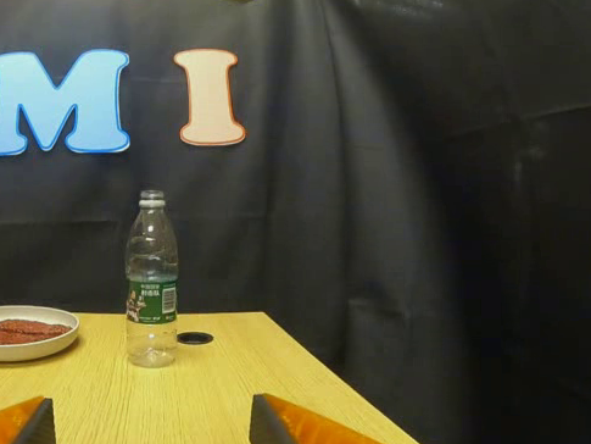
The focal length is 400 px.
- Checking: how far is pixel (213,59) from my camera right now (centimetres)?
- 96.0 centimetres
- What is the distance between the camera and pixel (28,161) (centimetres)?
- 75.0 centimetres
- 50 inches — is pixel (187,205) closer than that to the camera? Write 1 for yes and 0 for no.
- 1
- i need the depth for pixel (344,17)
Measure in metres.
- 0.919 metres
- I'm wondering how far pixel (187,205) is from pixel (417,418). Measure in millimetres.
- 745 millimetres
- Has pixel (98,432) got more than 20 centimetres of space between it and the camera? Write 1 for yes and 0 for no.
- 1
